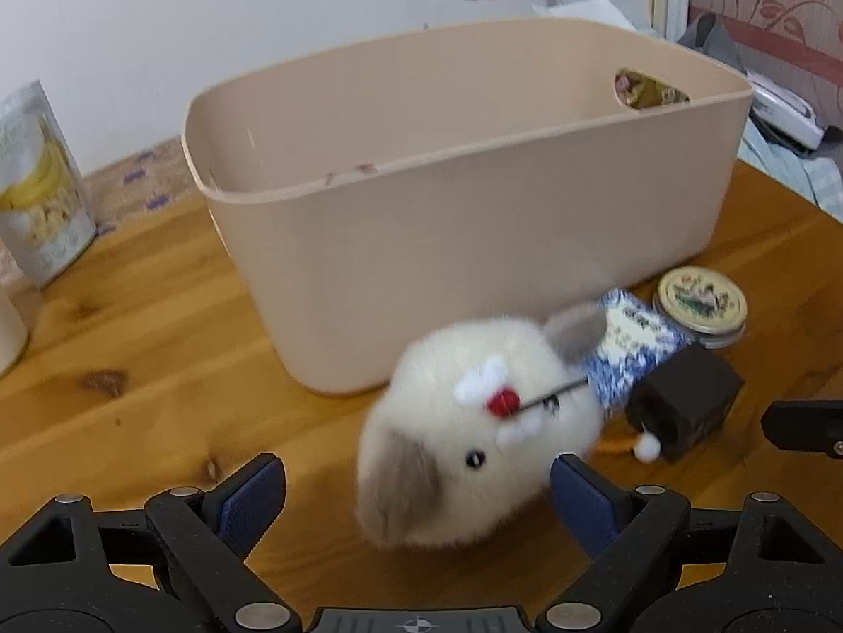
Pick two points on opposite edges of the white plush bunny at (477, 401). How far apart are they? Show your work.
Actual size ≈ 7.0 cm
Endpoints: (466, 322), (496, 526)
Size in the image = √((496 - 466)² + (526 - 322)²) = 206 px
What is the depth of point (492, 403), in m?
0.165
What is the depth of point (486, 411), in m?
0.165
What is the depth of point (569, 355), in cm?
18.9
